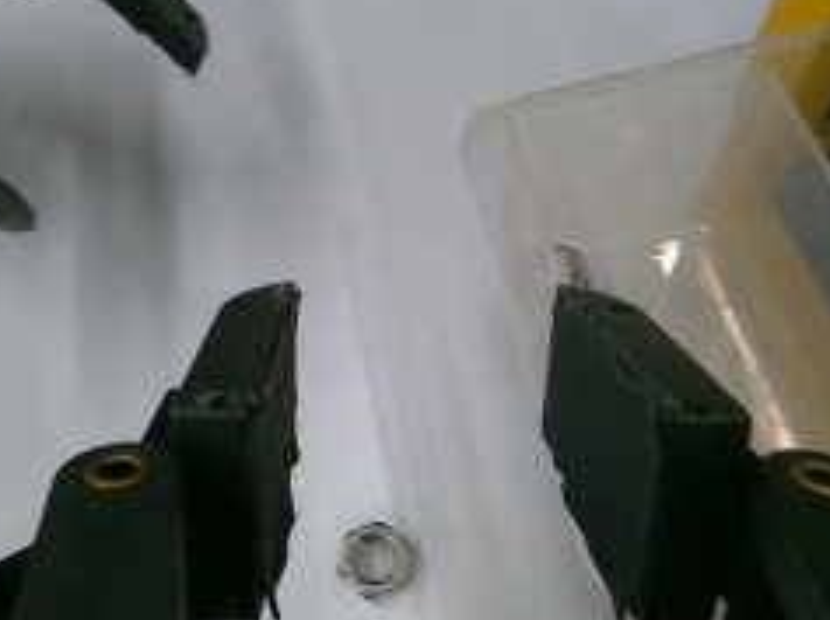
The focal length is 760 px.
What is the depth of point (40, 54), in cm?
37.7
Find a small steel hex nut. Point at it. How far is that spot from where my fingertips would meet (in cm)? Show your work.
Where the fingertips would meet: pixel (409, 331), depth ≈ 11.2 cm
Small steel hex nut: pixel (379, 558), depth ≈ 24.3 cm
Forward = object depth - fingertip depth = 24.3 - 11.2 = 13.1 cm
Right of the fingertips ≈ 0.1 cm
Down from the fingertips ≈ 8.0 cm
Distance = √(forward² + right² + down²) = √(13.1² + 0.1² + 8.0²) = 15.3 cm
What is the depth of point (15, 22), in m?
0.390
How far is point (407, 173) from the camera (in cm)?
31.8
